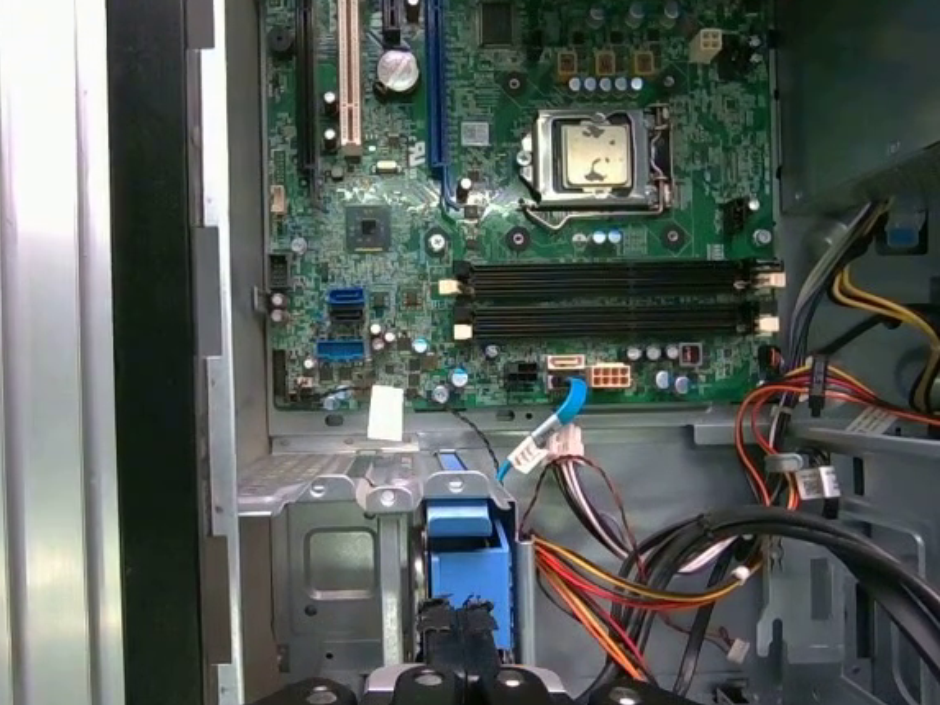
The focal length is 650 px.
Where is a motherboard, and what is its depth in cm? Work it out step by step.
Pixel: (519, 194)
Opposite edges: (266, 196), (771, 196)
Size in pixels = 771 − 266 = 505 px
Physical size ≈ 24.6 cm
Depth = focal length × physical size ÷ size in pixels = 650 × 24.6 ÷ 505 = 31.7 cm
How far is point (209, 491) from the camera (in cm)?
16.0
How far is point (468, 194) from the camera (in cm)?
31.1
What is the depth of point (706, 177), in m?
0.314
